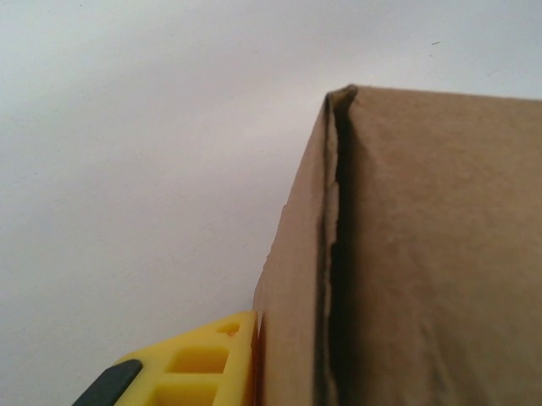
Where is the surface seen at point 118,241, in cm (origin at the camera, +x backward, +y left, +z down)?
(-13.4, 6.1, 1.6)

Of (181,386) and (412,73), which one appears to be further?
(412,73)

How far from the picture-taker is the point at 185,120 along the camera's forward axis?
16.5cm

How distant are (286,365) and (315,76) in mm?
168

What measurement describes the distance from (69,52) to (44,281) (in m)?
0.121

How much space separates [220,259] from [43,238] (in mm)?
71

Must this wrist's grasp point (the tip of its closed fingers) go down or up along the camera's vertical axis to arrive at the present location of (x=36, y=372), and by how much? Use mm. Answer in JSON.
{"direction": "down", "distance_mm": 23}

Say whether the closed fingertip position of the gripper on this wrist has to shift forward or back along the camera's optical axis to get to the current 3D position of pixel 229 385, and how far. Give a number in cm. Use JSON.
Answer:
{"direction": "back", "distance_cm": 3.6}

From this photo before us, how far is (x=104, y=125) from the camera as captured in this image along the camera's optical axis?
15.7 centimetres

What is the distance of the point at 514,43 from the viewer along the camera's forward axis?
0.778ft

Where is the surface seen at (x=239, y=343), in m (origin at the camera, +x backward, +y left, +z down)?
(-0.071, 0.006, 0.030)

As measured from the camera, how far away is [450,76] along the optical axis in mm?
211

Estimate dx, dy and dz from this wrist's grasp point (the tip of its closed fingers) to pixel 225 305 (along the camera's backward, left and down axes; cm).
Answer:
(-3.7, 1.9, 0.6)

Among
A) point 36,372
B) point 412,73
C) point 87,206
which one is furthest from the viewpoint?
point 412,73

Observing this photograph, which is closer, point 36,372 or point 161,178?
point 36,372

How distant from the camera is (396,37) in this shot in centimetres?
22.0

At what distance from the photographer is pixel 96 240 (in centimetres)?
13.3

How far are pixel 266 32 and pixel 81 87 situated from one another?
0.362 feet

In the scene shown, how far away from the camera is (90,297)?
0.406ft

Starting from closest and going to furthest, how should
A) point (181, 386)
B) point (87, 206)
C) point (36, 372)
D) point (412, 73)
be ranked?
point (181, 386), point (36, 372), point (87, 206), point (412, 73)

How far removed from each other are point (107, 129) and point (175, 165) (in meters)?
0.038

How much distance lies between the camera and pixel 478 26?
24.0 cm

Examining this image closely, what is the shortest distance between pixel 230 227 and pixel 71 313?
68 millimetres

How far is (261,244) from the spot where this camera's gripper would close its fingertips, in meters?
0.053

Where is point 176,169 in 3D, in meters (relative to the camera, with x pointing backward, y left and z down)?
(-0.153, 0.042, -0.015)

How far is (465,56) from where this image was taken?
0.222 m

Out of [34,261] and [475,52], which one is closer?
[34,261]
